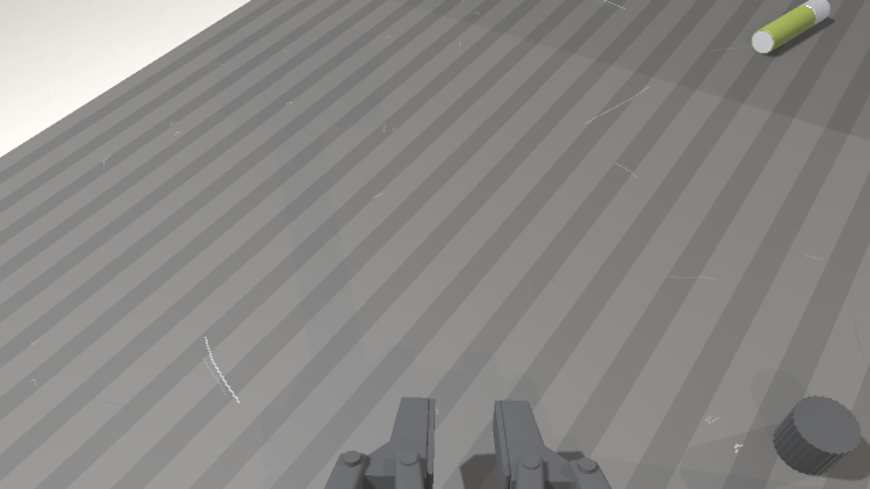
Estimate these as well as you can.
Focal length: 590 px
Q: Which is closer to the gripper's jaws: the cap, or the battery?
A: The cap.
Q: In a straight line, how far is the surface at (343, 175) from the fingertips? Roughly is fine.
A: About 169mm.
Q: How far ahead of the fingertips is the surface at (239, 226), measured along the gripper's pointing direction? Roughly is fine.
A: About 128mm.
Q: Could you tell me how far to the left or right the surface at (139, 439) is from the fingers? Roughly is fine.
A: Left: 127mm.
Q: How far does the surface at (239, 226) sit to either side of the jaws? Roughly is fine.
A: Left: 112mm.
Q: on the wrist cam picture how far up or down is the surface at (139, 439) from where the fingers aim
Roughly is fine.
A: Down: 39mm.
